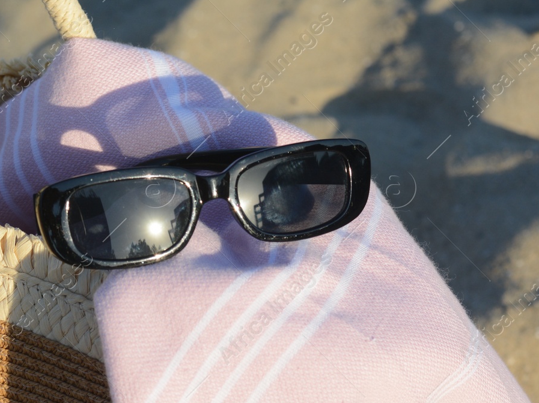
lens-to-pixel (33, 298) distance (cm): 36.6
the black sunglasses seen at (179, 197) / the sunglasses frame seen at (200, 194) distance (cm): 0.9
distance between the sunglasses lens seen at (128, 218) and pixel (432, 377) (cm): 14.4
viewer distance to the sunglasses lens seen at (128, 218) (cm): 35.5
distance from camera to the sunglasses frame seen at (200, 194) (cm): 36.9
